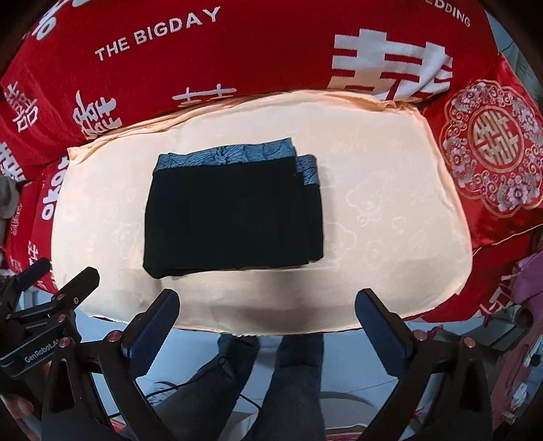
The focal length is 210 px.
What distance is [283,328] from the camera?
1.154 ft

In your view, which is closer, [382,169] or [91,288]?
[91,288]

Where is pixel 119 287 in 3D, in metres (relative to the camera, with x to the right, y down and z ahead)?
(-0.328, 0.128, 0.370)

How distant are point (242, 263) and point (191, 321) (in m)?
0.194

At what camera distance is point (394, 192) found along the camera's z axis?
1.175 feet

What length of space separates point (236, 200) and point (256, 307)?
0.602ft

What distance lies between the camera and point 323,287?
339 mm

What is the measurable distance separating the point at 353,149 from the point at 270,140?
171 millimetres

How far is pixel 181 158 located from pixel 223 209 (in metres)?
0.122

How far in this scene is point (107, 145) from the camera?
454 mm

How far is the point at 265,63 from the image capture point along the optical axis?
1.080ft

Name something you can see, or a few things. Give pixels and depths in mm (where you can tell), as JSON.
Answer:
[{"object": "pants", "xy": [234, 213], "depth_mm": 299}, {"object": "floral medallion", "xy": [489, 142]}]

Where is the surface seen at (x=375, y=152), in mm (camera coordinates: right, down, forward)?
(227, -162, 378)

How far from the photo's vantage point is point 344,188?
36.6cm

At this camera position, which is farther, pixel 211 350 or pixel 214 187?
pixel 211 350

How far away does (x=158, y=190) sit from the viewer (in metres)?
0.315

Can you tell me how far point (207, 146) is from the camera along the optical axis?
424 mm

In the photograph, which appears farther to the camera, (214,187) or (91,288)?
(214,187)
